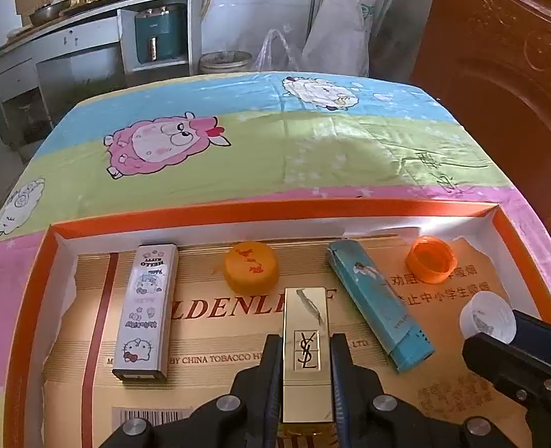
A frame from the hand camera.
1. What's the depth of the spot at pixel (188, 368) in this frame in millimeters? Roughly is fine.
128
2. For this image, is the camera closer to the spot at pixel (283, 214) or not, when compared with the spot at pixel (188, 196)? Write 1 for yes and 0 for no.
1
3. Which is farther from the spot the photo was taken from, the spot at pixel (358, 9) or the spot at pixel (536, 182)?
spot at pixel (358, 9)
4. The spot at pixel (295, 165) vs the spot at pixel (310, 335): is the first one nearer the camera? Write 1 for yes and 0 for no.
0
